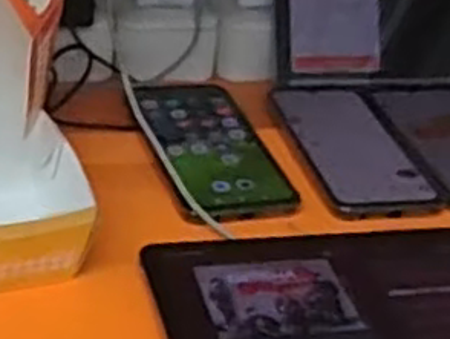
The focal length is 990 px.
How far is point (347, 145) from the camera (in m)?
0.71
